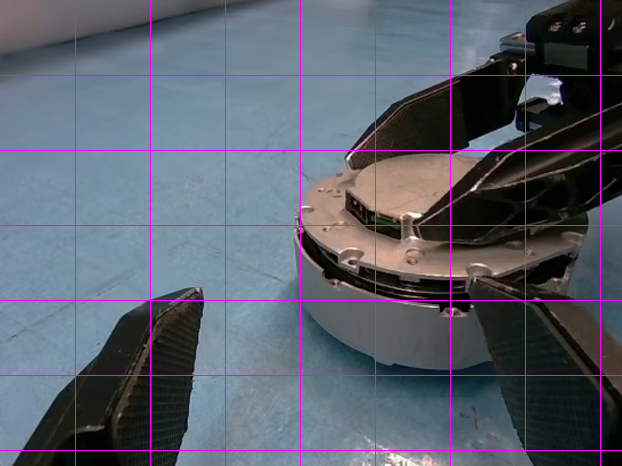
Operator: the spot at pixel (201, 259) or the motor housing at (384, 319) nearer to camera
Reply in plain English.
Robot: In this photo, of the spot at pixel (201, 259) and the motor housing at (384, 319), the one closer to the camera is the motor housing at (384, 319).
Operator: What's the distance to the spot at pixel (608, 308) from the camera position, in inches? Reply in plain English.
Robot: From the lens, the spot at pixel (608, 308) is about 6.8 inches away.
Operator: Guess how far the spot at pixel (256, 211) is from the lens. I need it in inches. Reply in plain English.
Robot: The spot at pixel (256, 211) appears at a camera distance of 9.2 inches.
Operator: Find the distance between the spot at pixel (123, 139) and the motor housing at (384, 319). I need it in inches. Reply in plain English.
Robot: Between the spot at pixel (123, 139) and the motor housing at (384, 319), the distance is 9.8 inches.
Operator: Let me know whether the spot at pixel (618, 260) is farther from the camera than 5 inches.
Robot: Yes.
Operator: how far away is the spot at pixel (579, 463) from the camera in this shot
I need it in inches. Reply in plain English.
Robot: The spot at pixel (579, 463) lies at roughly 2.7 inches from the camera.
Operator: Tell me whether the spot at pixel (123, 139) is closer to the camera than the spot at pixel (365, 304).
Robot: No.
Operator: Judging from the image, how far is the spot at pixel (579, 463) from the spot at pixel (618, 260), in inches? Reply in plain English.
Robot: The distance separating the spot at pixel (579, 463) and the spot at pixel (618, 260) is roughly 6.3 inches.
